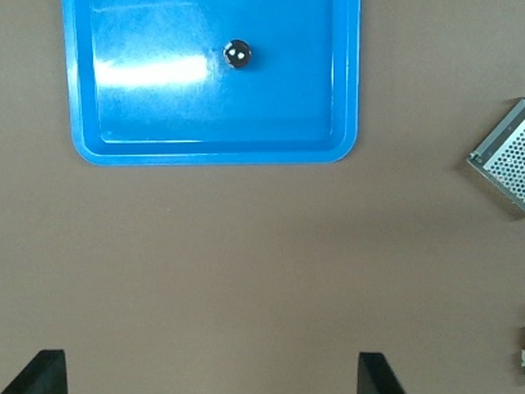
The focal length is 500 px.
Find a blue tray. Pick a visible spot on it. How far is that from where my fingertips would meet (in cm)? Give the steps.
Where the fingertips would meet: at (211, 379), depth ≈ 16.4 cm
Blue tray: at (166, 1), depth ≈ 57.5 cm
Ahead = object depth - fingertip depth = 57.5 - 16.4 = 41.1 cm
Right of the fingertips ≈ -7.8 cm
Down from the fingertips ≈ -28.4 cm
Total distance = √(ahead² + right² + down²) = √(41.1² + (-7.8)² + (-28.4)²) = 50.6 cm
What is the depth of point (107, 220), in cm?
62.4
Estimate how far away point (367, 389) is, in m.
0.138
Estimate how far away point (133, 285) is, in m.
0.639
